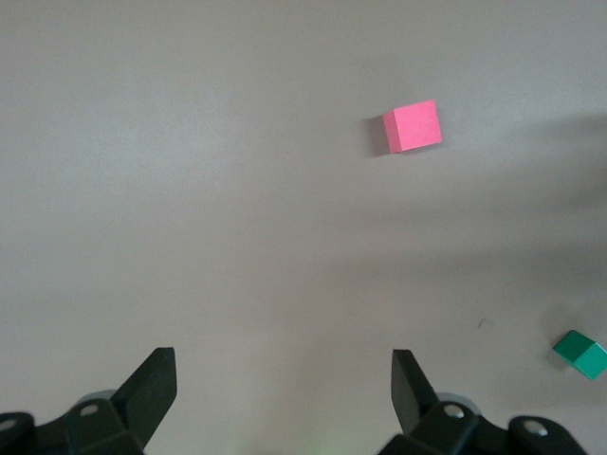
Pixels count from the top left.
Which horizontal direction in the frame leads the green cube @ (x=582, y=353) to the pink-red cube @ (x=412, y=125)?
Answer: left
When the green cube @ (x=582, y=353) is moved to the pink-red cube @ (x=412, y=125), is the motion up or down in the image?
Answer: up
Is the pink-red cube @ (x=412, y=125) over 0.1 m across? Return a boolean.
Answer: False
